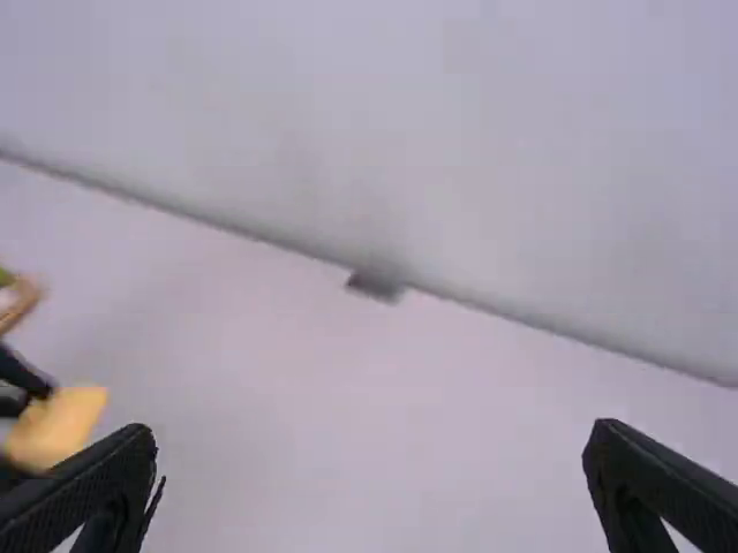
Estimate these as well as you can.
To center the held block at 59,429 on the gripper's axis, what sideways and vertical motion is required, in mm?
left by 130 millimetres / down by 63 millimetres
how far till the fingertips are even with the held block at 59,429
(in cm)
6.9 centimetres
